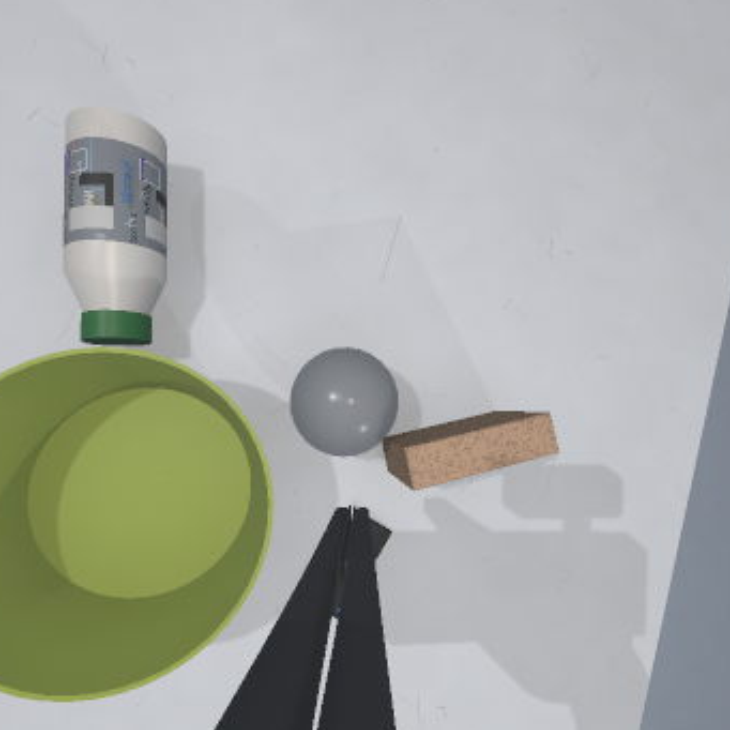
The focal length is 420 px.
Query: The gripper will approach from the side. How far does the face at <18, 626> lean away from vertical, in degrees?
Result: 14
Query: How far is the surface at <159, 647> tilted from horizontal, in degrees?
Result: 77
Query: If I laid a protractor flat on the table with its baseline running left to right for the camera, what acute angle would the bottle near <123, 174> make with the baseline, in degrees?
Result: 87
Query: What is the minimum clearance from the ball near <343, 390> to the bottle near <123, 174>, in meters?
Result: 0.07
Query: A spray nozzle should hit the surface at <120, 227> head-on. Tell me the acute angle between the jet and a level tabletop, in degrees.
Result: 66
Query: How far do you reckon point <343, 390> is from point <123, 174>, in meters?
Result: 0.15
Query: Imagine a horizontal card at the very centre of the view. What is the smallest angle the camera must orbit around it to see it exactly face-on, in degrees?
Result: 10
